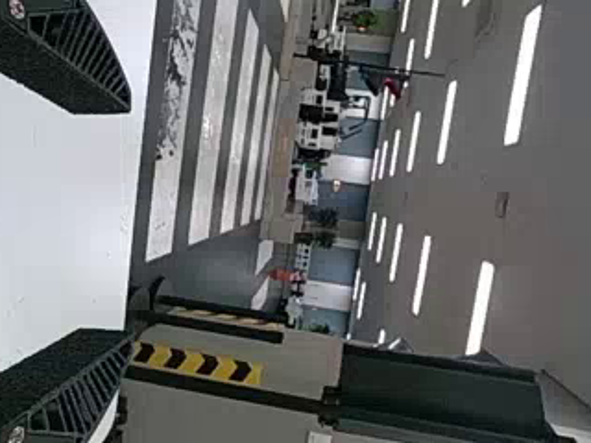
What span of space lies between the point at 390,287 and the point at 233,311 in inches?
257.79

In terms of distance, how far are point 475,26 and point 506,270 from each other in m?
3.615

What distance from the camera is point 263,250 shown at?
732.7cm

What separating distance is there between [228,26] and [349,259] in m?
11.710

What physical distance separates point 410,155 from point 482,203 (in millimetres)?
4376

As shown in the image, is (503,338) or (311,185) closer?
(503,338)

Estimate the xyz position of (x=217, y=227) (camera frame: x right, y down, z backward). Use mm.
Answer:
(-764, 63, -3872)

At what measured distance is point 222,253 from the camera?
426.0 centimetres

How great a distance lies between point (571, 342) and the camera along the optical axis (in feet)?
8.556

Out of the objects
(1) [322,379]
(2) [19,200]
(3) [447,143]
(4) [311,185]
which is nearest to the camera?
(2) [19,200]

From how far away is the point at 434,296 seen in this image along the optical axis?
5590 millimetres

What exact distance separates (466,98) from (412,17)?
6.453 meters

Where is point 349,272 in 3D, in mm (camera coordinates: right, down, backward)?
(1916, 1805, -14347)

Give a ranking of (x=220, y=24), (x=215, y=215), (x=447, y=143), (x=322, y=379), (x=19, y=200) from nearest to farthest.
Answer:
(x=19, y=200)
(x=322, y=379)
(x=220, y=24)
(x=215, y=215)
(x=447, y=143)

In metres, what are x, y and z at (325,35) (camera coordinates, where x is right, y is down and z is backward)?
(0.646, -3.990, -8.598)

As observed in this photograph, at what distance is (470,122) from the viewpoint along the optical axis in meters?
5.211

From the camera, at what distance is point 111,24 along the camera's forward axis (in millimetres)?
454

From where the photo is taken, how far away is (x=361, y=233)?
14.259m

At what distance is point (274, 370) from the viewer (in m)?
2.267

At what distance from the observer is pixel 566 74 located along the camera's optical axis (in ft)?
10.317

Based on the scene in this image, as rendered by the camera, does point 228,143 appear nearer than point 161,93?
No

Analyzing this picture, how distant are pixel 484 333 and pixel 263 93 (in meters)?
3.776

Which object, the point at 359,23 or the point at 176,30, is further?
the point at 359,23
